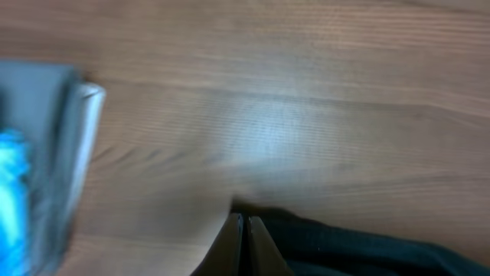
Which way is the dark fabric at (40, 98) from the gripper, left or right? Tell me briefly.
To center on the dark fabric at (40, 98), the arm must translate left.
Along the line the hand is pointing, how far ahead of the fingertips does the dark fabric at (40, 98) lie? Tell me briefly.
The approach depth from the fingertips to the dark fabric at (40, 98) is about 16.9 cm.
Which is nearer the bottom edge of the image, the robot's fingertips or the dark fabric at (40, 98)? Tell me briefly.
The robot's fingertips are closer to the bottom edge than the dark fabric at (40, 98).
